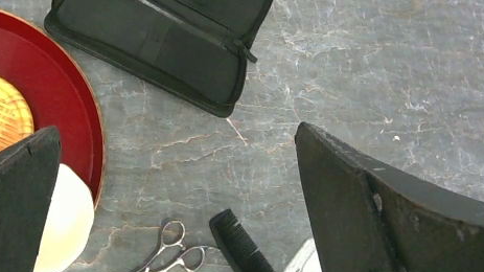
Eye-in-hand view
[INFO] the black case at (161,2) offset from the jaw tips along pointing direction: 30 centimetres.
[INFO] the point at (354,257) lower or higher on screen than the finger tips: Lower.
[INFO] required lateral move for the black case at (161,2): Left.
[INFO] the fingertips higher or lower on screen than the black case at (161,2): Lower.
